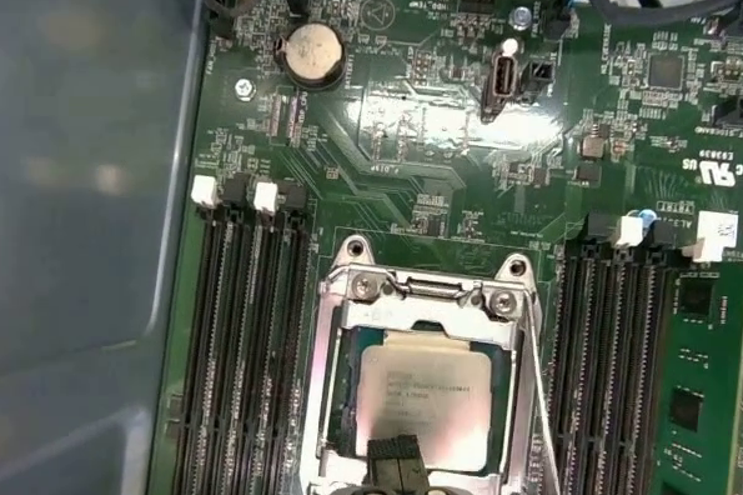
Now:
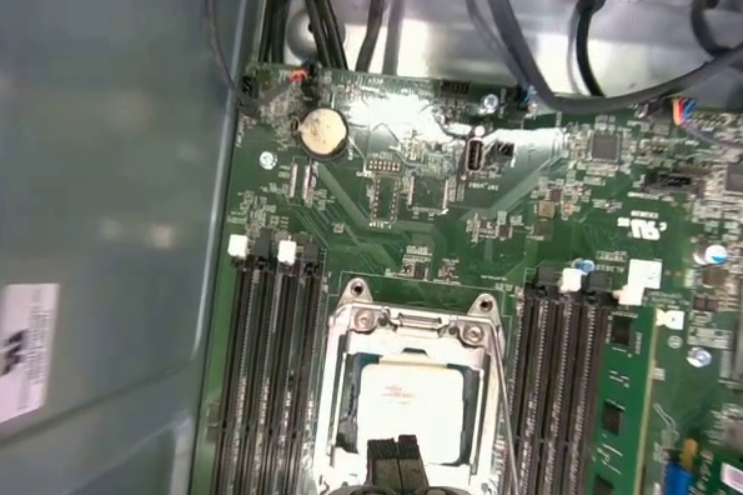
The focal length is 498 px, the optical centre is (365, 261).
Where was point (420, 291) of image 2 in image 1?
[434, 252]
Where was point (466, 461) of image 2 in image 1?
[495, 468]
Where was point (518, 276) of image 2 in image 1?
[558, 233]
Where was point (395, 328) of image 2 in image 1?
[403, 296]
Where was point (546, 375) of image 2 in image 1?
[595, 356]
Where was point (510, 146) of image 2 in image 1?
[547, 67]
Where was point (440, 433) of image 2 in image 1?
[461, 430]
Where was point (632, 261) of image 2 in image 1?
[702, 214]
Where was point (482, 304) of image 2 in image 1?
[513, 267]
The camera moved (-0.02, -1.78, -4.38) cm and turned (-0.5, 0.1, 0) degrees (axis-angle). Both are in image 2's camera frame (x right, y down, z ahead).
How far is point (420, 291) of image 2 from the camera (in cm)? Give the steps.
In image 1: (434, 252)
Lens distortion: small
Without the rotation = (434, 252) rotated by (0.5, -0.1, 0) degrees = (433, 248)
Shift in y = 248 − 291 = -43 px
Pixels from centre = 248 − 261 = -13 px
Depth = (focal length × move down − pixels from centre × move ahead) / shift = (498 × (-1.78) − (-13) × (-4.38)) / (-43) = (-886.44 − 56.94) / (-43) = -943.38 / (-43) = 21.9 cm
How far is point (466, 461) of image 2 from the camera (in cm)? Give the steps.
In image 1: (495, 468)
Lens distortion: small
Without the rotation = (495, 468) rotated by (0.5, -0.1, 0) degrees = (494, 463)
Shift in x = 494 − 466 = 28 px
Pixels from centre = 494 − 365 = 129 px
Depth = (focal length × move right − pixels from centre × move ahead) / shift = (498 × (-0.02) − 129 × (-4.38)) / 28 = (-9.96 − (-565.02)) / 28 = 555.06 / 28 = 19.8 cm
